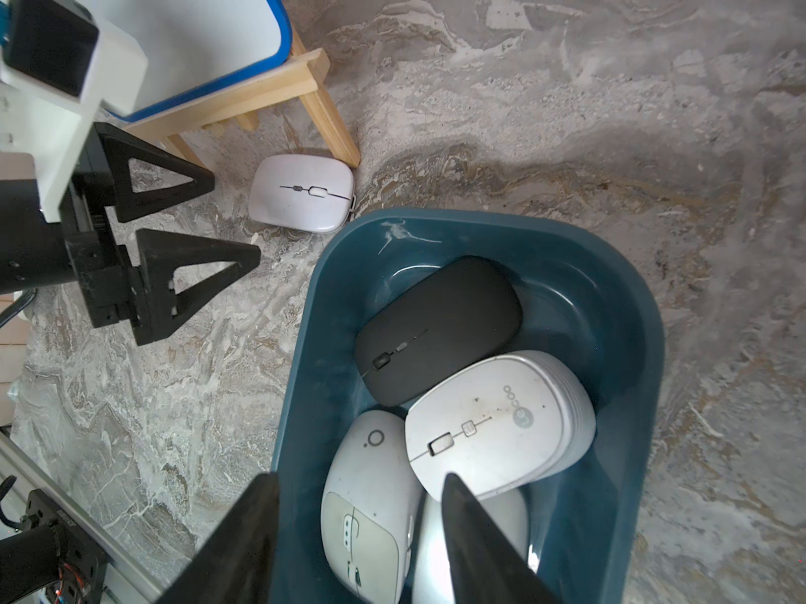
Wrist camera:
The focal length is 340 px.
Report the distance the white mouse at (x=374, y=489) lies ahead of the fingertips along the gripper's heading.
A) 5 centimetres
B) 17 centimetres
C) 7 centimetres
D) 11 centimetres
C)
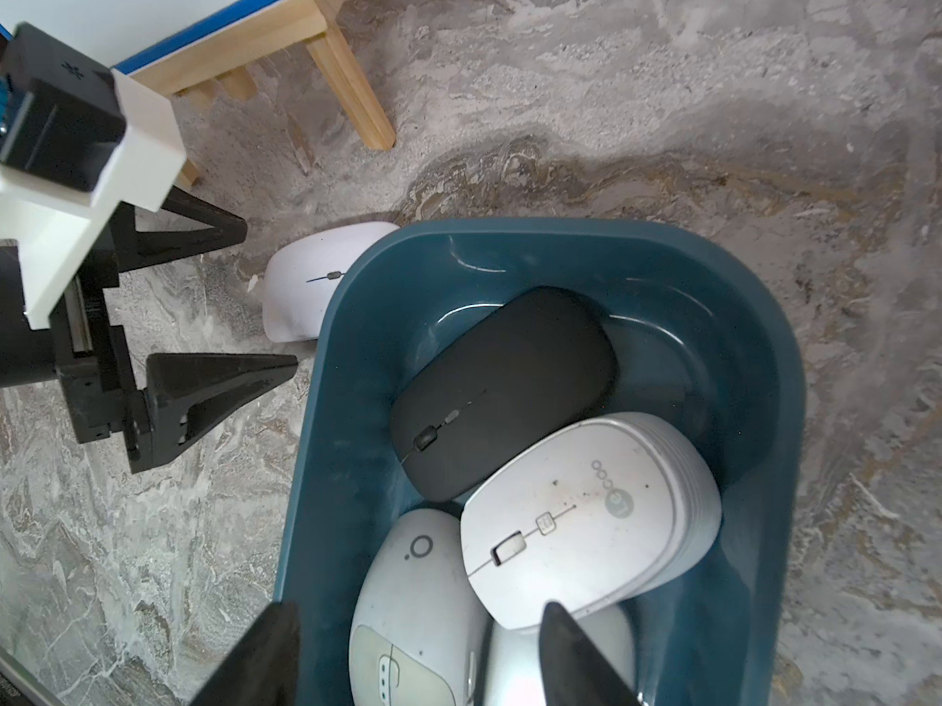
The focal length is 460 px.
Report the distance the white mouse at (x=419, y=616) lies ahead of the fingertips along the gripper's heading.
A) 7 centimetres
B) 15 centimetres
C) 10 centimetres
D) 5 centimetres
A)
